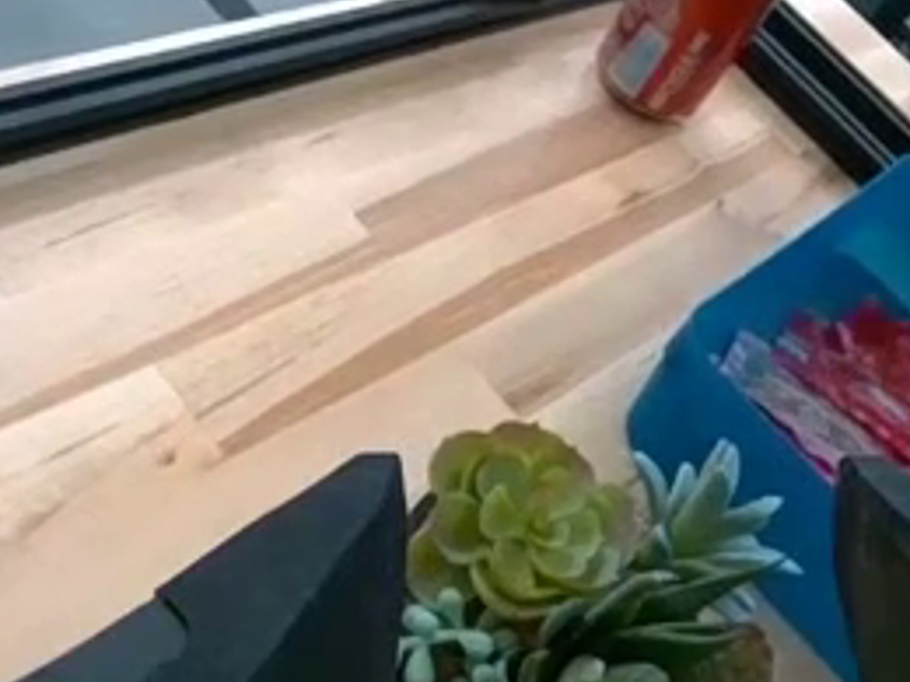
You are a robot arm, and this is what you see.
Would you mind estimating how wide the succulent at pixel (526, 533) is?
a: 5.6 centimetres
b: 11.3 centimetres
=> a
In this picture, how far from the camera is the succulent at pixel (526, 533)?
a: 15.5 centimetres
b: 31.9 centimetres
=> b
